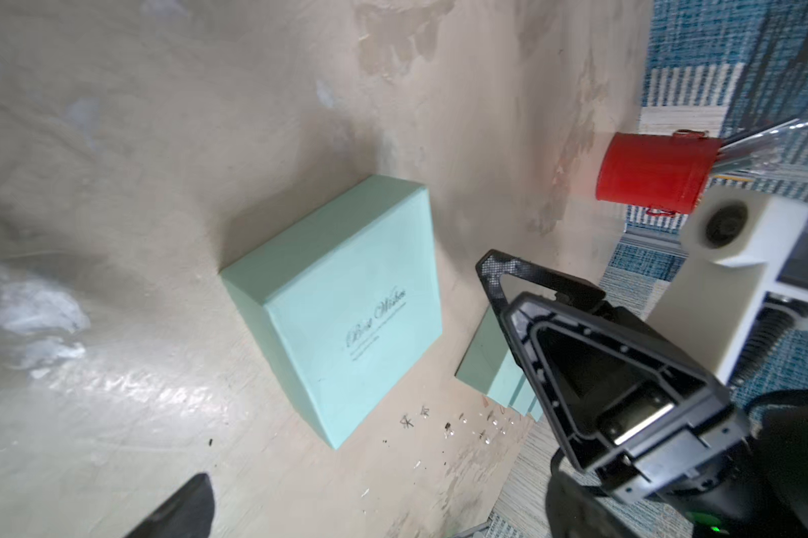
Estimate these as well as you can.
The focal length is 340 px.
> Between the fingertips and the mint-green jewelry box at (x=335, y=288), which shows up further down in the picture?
the fingertips
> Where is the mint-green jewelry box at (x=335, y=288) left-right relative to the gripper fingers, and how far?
left 18 millimeters
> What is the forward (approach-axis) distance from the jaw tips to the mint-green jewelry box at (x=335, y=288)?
53 millimeters
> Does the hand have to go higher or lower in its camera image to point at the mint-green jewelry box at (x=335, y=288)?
up
